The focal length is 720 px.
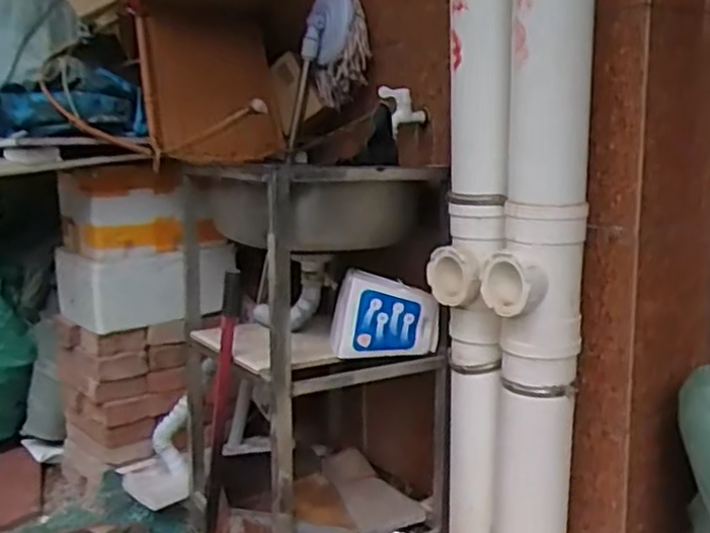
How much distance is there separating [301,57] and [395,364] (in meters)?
0.654

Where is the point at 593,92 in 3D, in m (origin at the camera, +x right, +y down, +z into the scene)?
(0.331, -0.241, 0.993)

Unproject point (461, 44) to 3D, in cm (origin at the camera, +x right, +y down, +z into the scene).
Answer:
(15.9, -33.1, 107.3)

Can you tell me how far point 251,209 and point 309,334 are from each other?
256 mm

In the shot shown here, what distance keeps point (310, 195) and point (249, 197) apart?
174 mm

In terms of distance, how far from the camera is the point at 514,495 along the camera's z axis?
1106mm

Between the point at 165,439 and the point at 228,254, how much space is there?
389mm

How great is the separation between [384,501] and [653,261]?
672 millimetres

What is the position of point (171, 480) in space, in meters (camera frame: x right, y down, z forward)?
(-0.365, 0.428, 1.461)

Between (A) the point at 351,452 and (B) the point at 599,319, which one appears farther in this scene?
(A) the point at 351,452

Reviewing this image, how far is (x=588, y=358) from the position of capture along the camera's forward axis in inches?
42.72

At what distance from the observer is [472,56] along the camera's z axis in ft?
3.483

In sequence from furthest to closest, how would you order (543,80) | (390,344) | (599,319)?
(390,344), (599,319), (543,80)

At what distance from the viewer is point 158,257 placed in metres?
1.504

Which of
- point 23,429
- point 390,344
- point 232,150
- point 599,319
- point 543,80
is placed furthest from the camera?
point 23,429

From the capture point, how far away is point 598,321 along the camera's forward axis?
1.068 meters

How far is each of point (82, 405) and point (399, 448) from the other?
0.670 m

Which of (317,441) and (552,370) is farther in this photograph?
(317,441)

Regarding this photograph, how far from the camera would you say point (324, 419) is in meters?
1.609

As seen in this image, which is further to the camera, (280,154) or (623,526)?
(280,154)

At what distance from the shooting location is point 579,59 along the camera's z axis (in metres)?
0.956

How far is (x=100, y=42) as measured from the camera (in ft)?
4.758

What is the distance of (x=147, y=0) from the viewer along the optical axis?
4.304 ft
